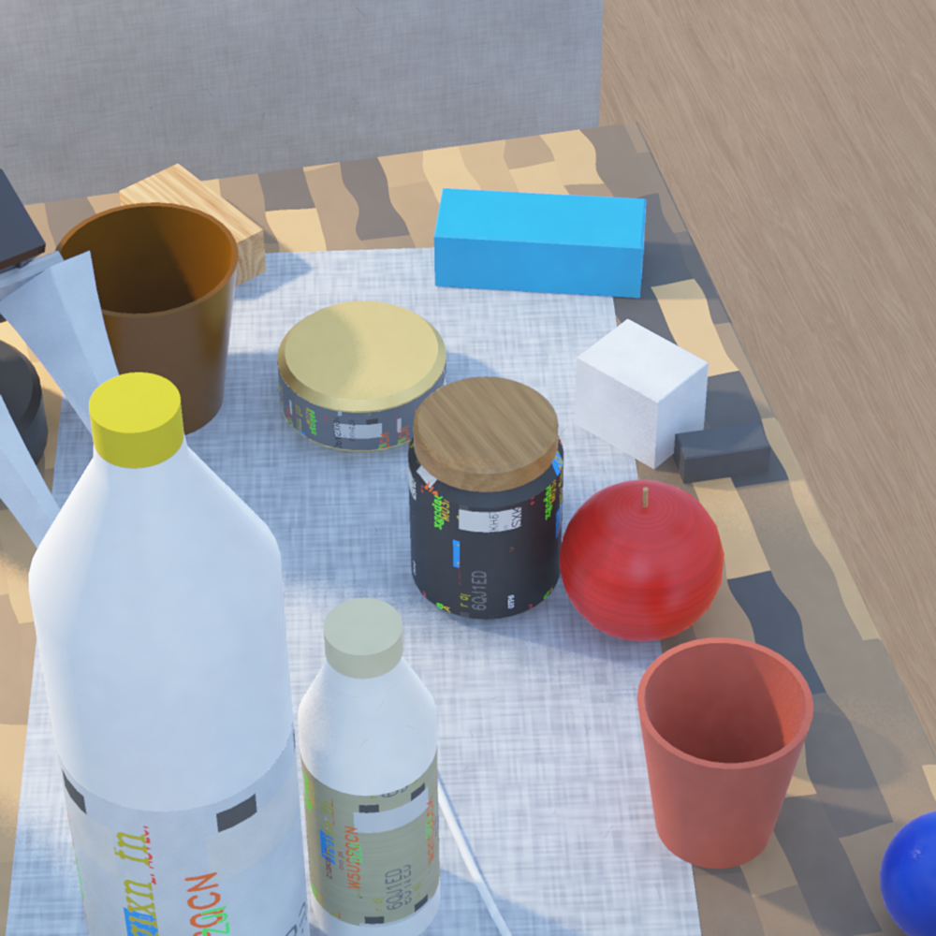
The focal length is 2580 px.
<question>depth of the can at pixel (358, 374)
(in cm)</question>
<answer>127.8 centimetres</answer>
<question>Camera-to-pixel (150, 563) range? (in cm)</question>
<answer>85.9 centimetres</answer>
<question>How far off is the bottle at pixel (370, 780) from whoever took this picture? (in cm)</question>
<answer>99.2 centimetres</answer>
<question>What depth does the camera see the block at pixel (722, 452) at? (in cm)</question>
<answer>126.1 centimetres</answer>
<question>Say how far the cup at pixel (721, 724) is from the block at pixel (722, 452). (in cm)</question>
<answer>19.2 centimetres</answer>
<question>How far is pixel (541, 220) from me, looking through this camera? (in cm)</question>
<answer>136.9 centimetres</answer>
